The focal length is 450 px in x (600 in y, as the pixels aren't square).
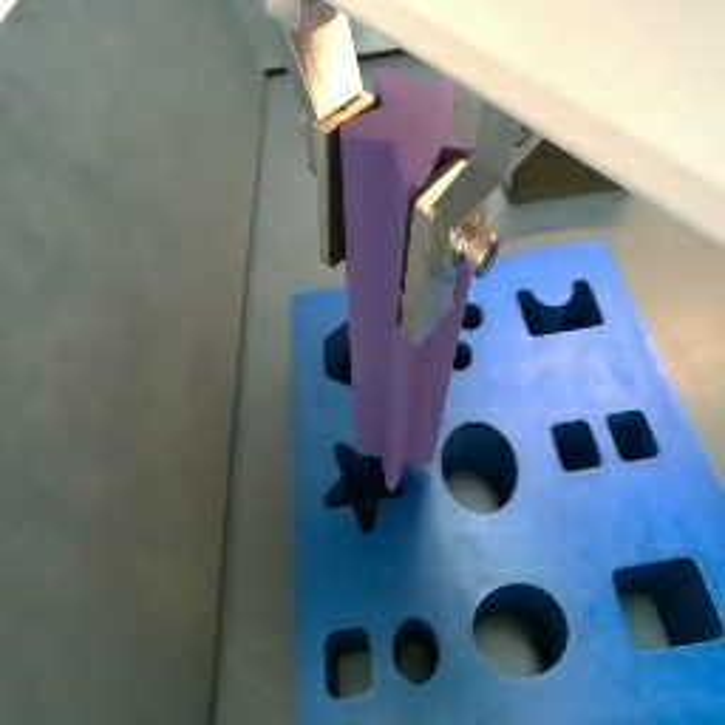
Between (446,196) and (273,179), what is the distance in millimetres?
388

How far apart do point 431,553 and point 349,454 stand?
6.7 cm

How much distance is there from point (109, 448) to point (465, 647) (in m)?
0.213

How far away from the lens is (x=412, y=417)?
0.649ft

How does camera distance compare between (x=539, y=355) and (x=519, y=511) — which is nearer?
(x=519, y=511)

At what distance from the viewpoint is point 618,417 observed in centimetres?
25.9

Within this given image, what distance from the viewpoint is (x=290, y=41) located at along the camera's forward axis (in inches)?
4.71

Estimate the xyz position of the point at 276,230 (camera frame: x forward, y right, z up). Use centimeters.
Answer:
(42.9, -7.5, 9.8)

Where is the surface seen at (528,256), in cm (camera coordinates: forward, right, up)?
(31.8, 12.5, 5.9)

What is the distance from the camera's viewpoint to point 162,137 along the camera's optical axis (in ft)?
1.253

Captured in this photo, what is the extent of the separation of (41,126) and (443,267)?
1.047 feet

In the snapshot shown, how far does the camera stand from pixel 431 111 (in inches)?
5.15

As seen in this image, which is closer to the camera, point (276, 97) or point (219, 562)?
point (219, 562)

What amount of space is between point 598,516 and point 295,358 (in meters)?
0.191

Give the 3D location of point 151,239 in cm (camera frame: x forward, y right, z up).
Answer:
(33.6, -15.4, 7.2)

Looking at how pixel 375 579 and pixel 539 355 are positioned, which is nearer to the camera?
pixel 375 579

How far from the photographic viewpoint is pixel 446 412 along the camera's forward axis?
268 mm

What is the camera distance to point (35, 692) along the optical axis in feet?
0.651

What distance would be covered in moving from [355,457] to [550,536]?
0.113 metres

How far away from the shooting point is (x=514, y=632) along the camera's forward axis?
248 millimetres

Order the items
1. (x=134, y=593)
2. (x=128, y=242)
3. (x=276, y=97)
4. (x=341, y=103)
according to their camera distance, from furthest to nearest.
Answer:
1. (x=276, y=97)
2. (x=128, y=242)
3. (x=134, y=593)
4. (x=341, y=103)

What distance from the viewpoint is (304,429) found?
0.896 ft

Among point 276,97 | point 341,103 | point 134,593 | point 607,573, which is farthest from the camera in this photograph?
point 276,97
